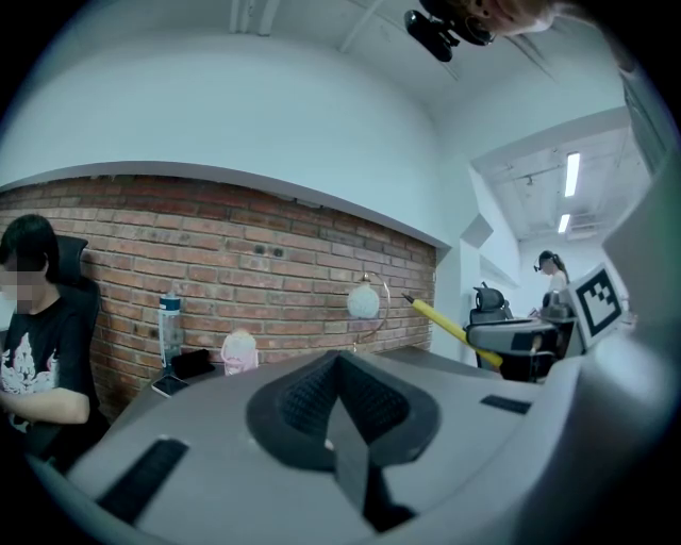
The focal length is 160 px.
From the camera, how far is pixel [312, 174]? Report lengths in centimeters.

Roughly 52.9 centimeters.

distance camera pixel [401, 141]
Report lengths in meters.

Roughly 0.807 meters.

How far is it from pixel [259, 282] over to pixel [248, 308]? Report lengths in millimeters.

Roughly 102 millimeters.

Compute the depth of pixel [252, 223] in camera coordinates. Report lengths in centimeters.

Roughly 55.5 centimeters.

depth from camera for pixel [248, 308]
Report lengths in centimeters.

Roughly 53.3 centimeters.

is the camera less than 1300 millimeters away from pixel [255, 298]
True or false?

True.

